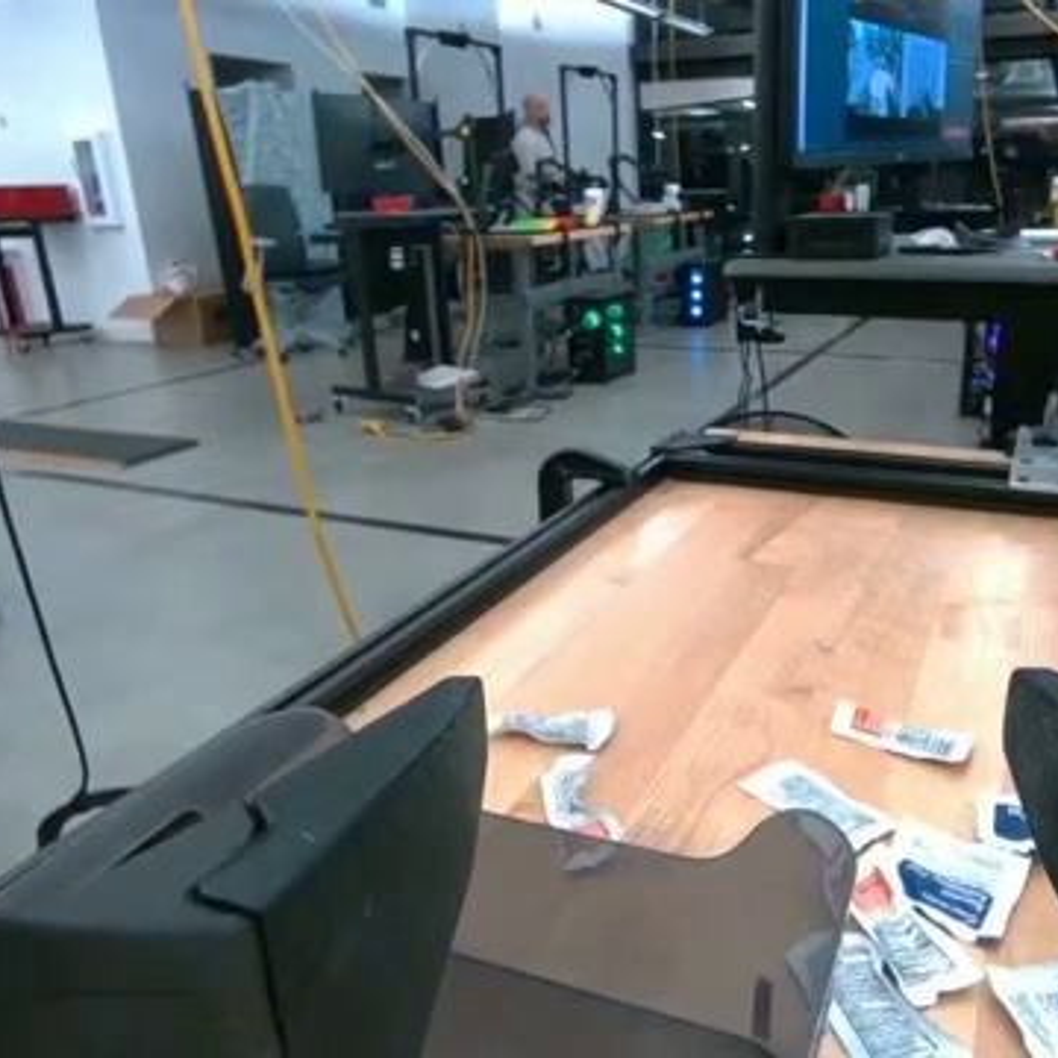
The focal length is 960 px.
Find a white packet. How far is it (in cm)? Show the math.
Location: (792, 789)
Edge pixels: (759, 770), (880, 837)
Size in pixels = sqrt((880 - 759)**2 + (837 - 770)**2) = 138 px
True size ~ 5.9 cm
Depth = focal length * true size / size in pixels = 960 * 5.9 / 138 = 41.0 cm
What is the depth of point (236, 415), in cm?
463.0
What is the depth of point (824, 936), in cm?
31.5
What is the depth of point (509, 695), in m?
0.476
